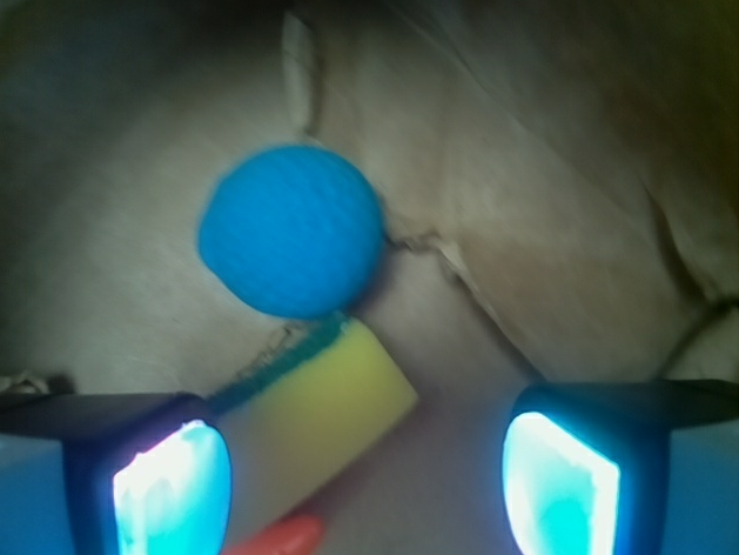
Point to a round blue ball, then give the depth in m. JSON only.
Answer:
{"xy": [291, 231], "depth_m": 0.081}

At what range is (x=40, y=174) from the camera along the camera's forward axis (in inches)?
3.85

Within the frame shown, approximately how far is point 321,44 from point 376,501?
12.7cm

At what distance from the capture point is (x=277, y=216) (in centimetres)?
8.0

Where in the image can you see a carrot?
(277,542)

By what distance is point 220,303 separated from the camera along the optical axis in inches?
4.27

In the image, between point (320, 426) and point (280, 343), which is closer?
point (320, 426)

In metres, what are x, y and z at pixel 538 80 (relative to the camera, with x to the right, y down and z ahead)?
(0.051, -0.059, 0.115)

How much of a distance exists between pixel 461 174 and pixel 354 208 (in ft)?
0.155

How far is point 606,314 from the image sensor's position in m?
0.111

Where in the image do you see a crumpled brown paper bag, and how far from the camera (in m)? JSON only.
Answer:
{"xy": [548, 207], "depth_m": 0.119}

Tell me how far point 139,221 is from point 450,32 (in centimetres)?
10.7

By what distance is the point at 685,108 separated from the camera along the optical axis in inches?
3.80

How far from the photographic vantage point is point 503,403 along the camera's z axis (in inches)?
4.46

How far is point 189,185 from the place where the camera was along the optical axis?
0.358ft

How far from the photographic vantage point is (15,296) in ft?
0.329

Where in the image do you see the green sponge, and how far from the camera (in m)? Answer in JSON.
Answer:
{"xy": [313, 419], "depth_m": 0.084}

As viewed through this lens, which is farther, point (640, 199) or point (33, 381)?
point (640, 199)

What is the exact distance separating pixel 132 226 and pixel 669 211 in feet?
0.517

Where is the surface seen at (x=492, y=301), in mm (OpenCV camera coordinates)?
(32, 6, 102)
